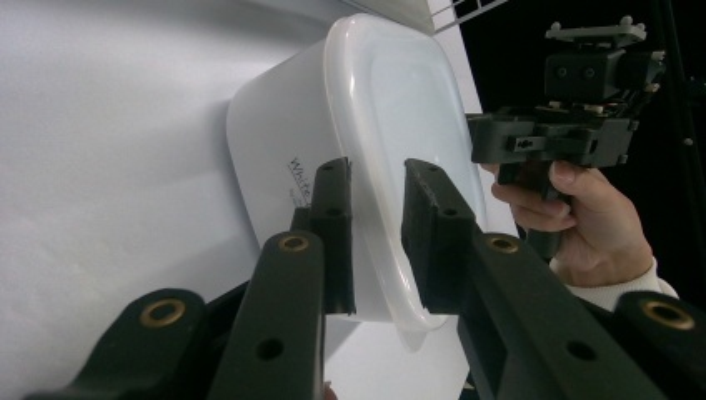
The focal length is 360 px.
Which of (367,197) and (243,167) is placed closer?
(367,197)

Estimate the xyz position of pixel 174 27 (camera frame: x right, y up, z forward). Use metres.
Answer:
(-0.070, 0.067, 0.140)

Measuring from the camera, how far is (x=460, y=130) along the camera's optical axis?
197 millimetres

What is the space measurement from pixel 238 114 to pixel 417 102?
73 millimetres

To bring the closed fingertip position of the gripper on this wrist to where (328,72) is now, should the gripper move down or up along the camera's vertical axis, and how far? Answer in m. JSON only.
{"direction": "up", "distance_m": 0.031}

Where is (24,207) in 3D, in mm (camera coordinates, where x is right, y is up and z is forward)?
(-84, -2, 91)

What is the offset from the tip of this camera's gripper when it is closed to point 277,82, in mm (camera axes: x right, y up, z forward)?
(-29, 33, 8)

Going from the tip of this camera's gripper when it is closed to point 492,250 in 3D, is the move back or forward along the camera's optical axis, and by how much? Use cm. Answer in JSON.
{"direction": "back", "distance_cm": 3.6}

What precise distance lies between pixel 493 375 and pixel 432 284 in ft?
0.07

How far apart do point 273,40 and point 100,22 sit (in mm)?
87

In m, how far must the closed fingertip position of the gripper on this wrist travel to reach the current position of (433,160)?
0.06

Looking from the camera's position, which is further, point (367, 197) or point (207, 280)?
point (207, 280)

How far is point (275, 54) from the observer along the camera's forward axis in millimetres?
188

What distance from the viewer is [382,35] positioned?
125mm

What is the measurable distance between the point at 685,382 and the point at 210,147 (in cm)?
14.5

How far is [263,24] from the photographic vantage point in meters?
0.18

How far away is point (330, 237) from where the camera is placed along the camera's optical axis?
79 millimetres

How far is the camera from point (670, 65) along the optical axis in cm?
95.6

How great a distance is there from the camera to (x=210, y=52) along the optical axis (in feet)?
0.50

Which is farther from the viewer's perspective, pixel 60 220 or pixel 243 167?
pixel 243 167

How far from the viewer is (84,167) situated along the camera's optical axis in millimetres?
104

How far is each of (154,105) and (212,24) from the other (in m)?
0.05

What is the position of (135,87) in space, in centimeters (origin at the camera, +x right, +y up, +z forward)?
(-7.4, 3.8, 12.2)

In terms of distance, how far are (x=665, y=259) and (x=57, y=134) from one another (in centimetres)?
142.8

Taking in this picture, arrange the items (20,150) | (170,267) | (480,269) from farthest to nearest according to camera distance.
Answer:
(170,267), (20,150), (480,269)

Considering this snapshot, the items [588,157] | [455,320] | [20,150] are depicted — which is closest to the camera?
[20,150]

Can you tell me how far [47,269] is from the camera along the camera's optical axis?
0.09 m
